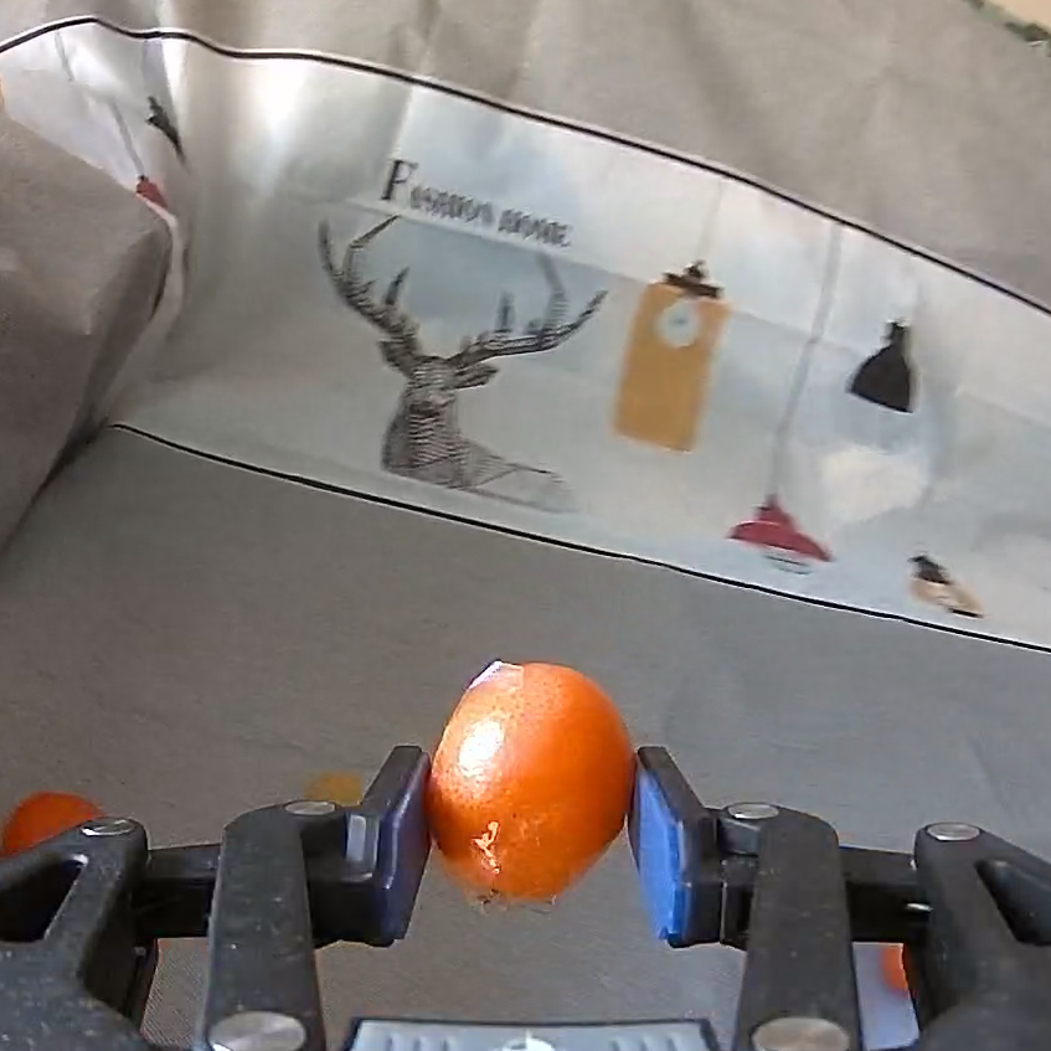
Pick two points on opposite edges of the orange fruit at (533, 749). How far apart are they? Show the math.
Actual size: about 3.7 cm
Endpoints: (517, 898), (543, 664)
Size in the image = sqrt((543 - 517)^2 + (898 - 664)^2) = 235 px
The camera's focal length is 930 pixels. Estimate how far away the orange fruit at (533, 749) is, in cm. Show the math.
Depth = focal length * actual size / size in the image = 930 * 3.7 / 235 = 14.6 cm
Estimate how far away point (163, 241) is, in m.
0.401
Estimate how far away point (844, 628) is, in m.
0.563
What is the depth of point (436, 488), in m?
0.553
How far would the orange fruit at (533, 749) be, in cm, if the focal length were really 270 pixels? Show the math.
Depth = focal length * actual size / size in the image = 270 * 3.7 / 235 = 4.3 cm
